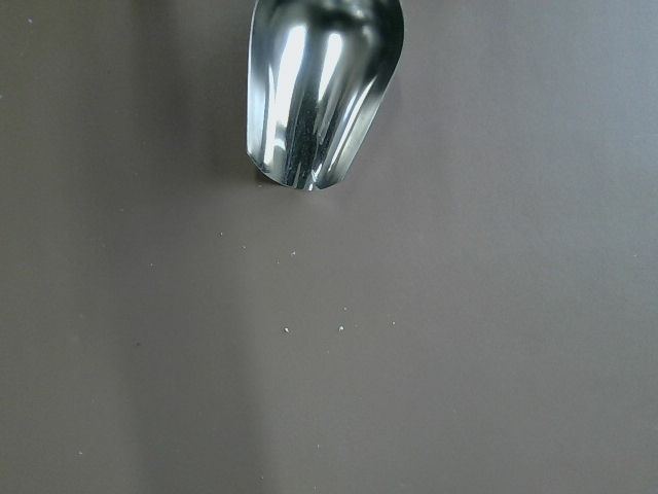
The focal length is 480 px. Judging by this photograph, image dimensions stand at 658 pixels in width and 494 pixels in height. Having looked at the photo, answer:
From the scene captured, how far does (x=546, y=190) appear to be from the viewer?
0.35 m

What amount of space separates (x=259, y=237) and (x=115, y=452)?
0.19 metres

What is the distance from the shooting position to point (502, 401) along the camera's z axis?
0.35 metres

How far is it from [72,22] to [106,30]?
0.02m

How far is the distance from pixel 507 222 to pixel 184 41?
0.870 ft

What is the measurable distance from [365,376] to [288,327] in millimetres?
66

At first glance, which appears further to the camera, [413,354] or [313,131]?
[413,354]

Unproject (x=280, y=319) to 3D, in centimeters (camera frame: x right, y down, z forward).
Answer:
(-3.6, 5.3, 34.3)

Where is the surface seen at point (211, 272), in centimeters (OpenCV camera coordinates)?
(-8.5, 1.9, 34.1)

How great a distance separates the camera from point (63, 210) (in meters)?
0.34

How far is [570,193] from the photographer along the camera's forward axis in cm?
34.7

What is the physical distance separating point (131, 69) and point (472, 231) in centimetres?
26.9

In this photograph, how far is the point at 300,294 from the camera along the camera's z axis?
13.50 inches

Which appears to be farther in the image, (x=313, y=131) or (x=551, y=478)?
(x=551, y=478)

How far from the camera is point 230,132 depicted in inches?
13.34

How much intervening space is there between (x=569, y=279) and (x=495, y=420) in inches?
4.61

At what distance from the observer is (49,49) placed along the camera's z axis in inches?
13.13

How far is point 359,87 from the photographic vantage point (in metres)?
0.32

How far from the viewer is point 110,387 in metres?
0.34

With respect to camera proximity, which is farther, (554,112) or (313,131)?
(554,112)

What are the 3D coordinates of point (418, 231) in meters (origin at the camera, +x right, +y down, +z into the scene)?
(0.064, -0.010, 0.344)
